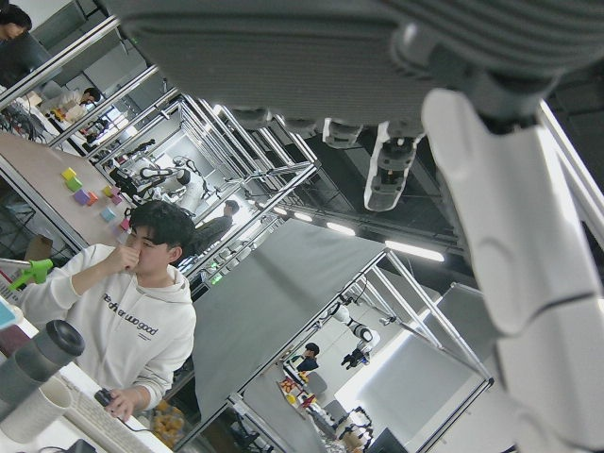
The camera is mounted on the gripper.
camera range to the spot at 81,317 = 136.0 cm
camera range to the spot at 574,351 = 6.5 cm
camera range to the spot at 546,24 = 6.1 cm
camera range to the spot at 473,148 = 7.3 cm
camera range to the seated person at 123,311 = 137.9 cm
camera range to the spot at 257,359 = 250.9 cm
